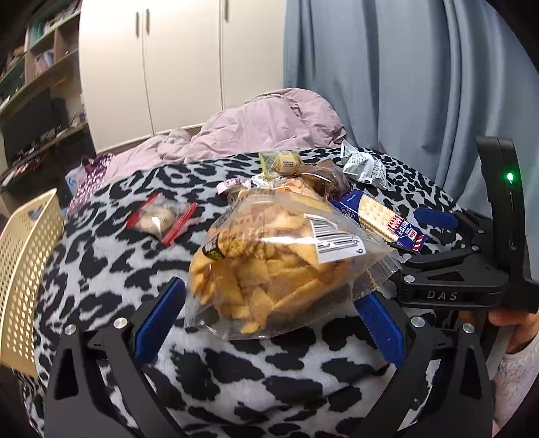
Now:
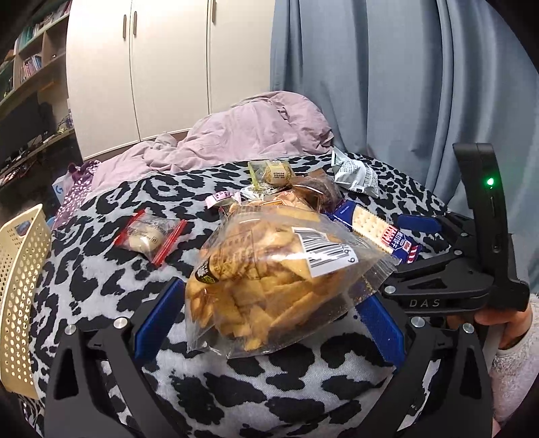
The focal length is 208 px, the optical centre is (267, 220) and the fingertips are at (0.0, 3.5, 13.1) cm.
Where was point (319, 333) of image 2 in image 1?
[321, 319]
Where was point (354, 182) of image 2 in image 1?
[362, 173]
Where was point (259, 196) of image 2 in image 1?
[269, 183]
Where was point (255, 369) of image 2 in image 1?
[255, 347]
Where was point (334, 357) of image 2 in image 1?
[336, 339]
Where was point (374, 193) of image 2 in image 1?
[382, 185]
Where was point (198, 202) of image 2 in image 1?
[210, 189]
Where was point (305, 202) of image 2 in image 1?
[312, 189]
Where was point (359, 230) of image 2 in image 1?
[365, 217]
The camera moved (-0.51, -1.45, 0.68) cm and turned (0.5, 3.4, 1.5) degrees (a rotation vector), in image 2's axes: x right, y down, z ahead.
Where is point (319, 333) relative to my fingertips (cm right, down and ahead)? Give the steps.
In image 1: (321, 319)
Lens distortion: too large to triangulate
Depth ~ 14.3 cm
Right of the camera ~ 4.1 cm
Down from the camera ~ 8.8 cm
Offset = (right, down, depth) - fingertips = (4.1, 8.8, 14.3) - (0.0, 3.5, 13.1) = (4.1, 5.3, 1.2) cm
Between the fingers? no
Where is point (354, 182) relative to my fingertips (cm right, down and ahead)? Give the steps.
In image 1: (362, 173)
Lens distortion: small
With the camera's turn undone = (362, 173) rotated by (-0.5, -3.4, -1.5) degrees = (346, 174)
Parallax in x = 346 - 354 = -8 px, too small to triangulate
Depth ~ 29.0 cm
Right of the camera ~ 13.1 cm
Down from the camera ~ -5.8 cm
Offset = (right, down, depth) - fingertips = (13.1, -5.8, 29.0) - (0.0, 3.5, 13.1) = (13.1, -9.3, 15.9) cm
Between the fingers? no
